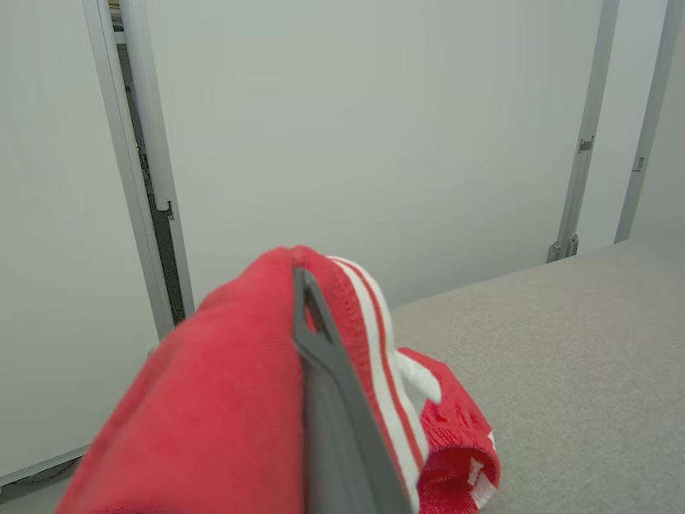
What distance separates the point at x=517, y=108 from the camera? approx. 36.7 in
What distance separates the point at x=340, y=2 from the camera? approx. 25.5 in
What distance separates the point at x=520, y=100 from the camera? approx. 36.6 in
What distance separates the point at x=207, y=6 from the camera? approx. 21.8 in
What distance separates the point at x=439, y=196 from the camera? approx. 36.0 in
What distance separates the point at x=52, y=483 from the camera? approx. 26.6 in
